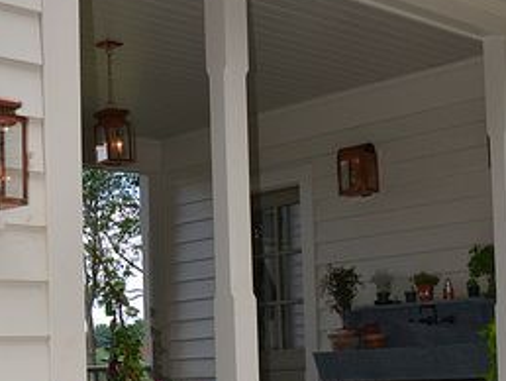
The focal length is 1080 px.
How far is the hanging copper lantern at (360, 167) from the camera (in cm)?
722.3
